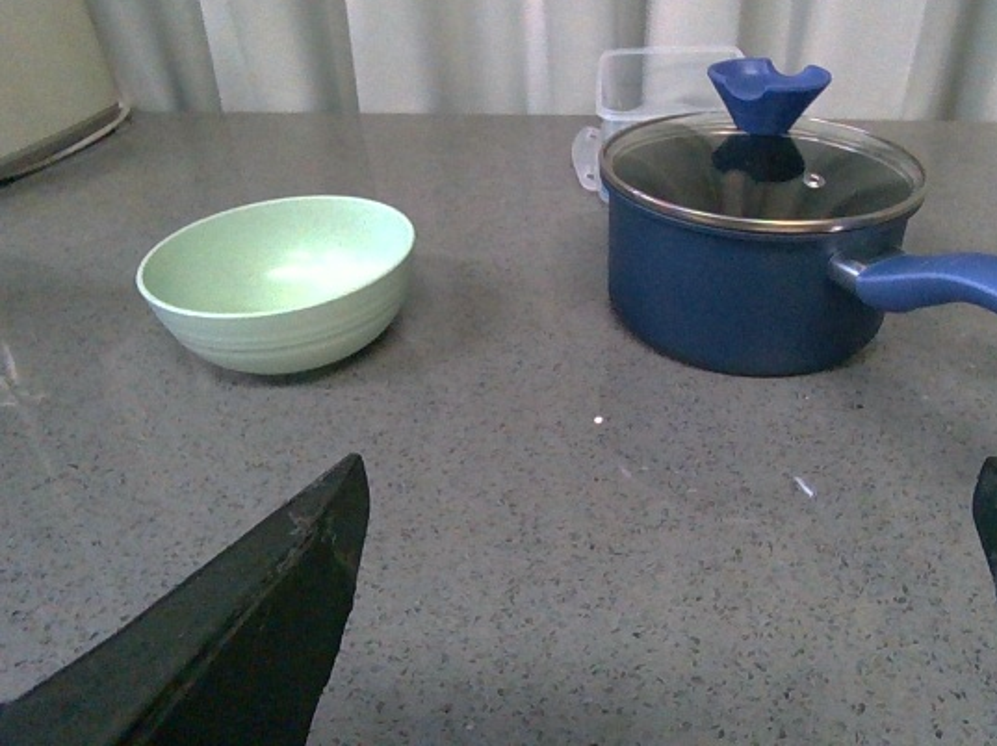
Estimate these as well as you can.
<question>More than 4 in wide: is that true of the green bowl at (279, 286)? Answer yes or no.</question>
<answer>yes</answer>
